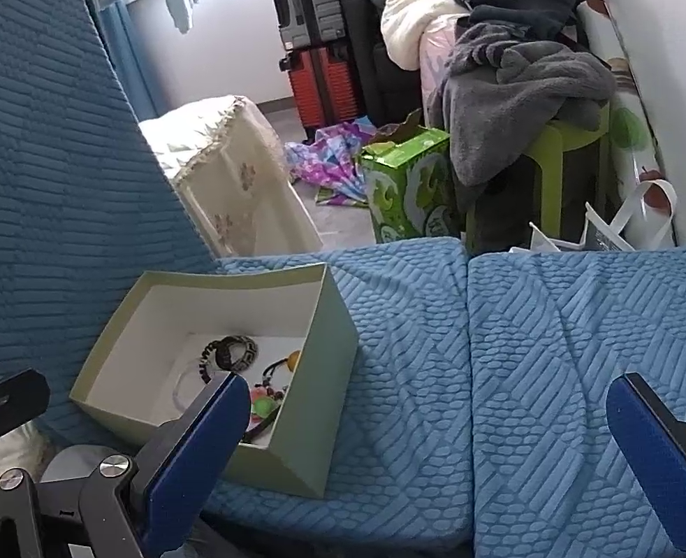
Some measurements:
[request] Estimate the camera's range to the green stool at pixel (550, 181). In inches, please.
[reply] About 27.7 in.
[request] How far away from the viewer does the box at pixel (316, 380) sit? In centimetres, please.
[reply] About 34.1 cm.
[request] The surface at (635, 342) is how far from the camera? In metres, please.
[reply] About 0.355 m.
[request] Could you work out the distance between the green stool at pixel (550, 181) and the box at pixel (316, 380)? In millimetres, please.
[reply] About 597 mm.
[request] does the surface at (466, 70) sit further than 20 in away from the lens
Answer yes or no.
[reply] Yes.
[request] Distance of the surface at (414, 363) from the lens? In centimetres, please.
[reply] About 41.2 cm.
